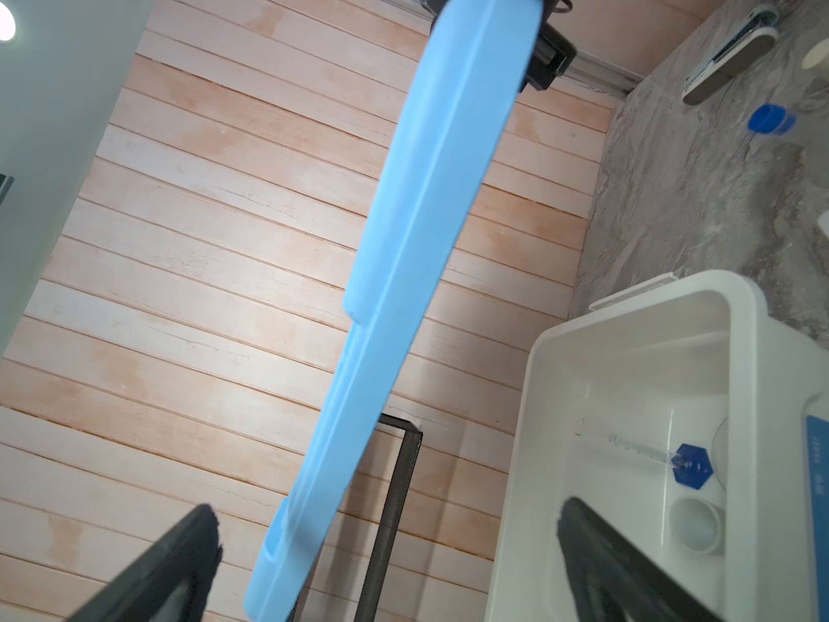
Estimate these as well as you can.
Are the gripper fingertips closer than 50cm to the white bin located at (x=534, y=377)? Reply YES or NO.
YES
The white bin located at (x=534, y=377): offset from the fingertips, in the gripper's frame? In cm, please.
17.7cm right, 14.9cm down and 27.1cm forward
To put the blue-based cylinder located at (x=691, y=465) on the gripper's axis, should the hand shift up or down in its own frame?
Down
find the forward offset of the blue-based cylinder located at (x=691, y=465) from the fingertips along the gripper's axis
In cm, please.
19.3cm
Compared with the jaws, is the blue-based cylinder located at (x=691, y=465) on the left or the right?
Right
